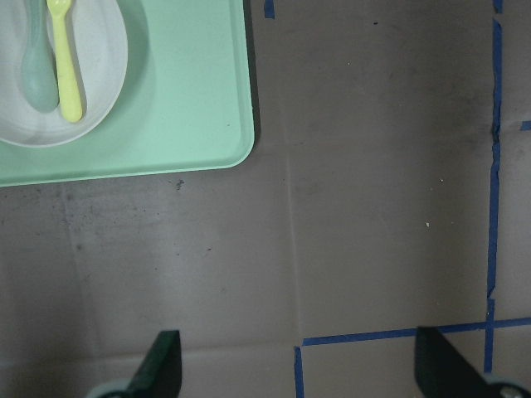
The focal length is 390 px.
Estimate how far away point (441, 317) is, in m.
0.47
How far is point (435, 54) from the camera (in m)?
0.41
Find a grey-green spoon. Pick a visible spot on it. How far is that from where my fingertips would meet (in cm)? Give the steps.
Where the fingertips would meet: pixel (295, 338), depth ≈ 16.0 cm
Grey-green spoon: pixel (39, 83), depth ≈ 40.2 cm
Forward = object depth - fingertip depth = 40.2 - 16.0 = 24.2 cm
Right of the fingertips ≈ -25.0 cm
Down from the fingertips ≈ -18.1 cm
Straight-line distance = √(forward² + right² + down²) = √(24.2² + (-25.0)² + (-18.1)²) = 39.2 cm
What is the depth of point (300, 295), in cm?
46.2
